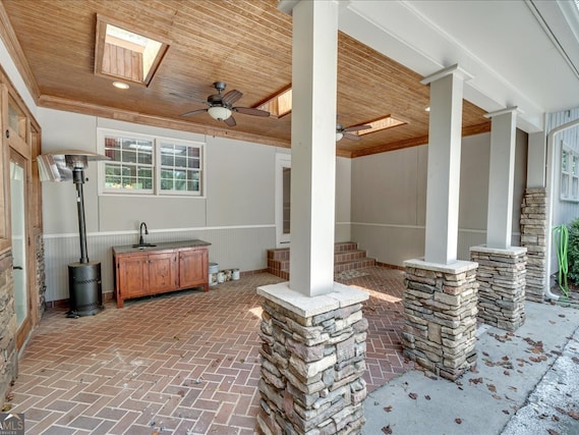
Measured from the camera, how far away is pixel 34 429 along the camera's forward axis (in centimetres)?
190

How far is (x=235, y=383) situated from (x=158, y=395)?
66 cm

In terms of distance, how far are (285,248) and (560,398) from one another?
5292 millimetres

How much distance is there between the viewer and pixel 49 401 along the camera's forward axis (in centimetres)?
218

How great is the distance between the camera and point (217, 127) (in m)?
5.68

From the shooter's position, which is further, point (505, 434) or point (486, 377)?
point (486, 377)

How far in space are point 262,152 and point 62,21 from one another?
4326 millimetres

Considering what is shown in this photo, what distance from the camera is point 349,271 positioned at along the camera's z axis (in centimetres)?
684

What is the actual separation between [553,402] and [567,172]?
6084mm

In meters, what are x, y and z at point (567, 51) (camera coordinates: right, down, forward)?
(2.78, -1.67, 2.74)

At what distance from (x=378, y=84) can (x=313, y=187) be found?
9.17 ft

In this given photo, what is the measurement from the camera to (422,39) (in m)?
2.31

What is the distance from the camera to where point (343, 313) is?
174 centimetres

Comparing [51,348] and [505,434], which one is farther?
[51,348]

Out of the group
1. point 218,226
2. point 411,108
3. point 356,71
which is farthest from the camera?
point 218,226

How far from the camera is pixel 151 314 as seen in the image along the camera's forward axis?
13.1 feet

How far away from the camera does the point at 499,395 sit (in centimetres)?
237

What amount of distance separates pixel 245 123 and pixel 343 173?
3.80 m

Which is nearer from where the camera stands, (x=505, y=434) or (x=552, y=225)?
(x=505, y=434)

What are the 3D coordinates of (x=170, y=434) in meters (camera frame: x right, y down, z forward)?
(-0.85, 1.54, 1.89)

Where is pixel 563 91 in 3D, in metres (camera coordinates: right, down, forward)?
(3.74, -1.73, 3.73)

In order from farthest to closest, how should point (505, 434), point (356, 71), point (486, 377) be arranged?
1. point (356, 71)
2. point (486, 377)
3. point (505, 434)

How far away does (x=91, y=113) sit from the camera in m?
4.41
